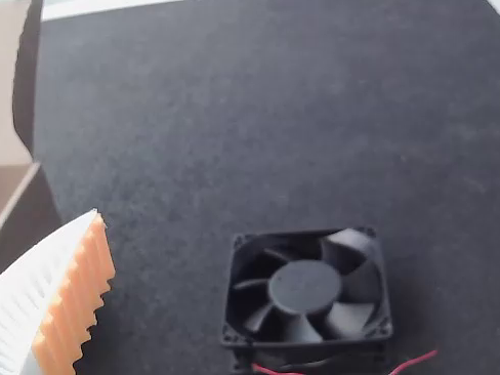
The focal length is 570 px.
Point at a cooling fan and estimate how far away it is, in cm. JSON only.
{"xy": [307, 305], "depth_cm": 30.2}
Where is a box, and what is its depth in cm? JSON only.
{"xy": [16, 213], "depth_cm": 30.1}
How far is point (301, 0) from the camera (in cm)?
89.0
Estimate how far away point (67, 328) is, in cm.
9.9
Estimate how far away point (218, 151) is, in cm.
50.9
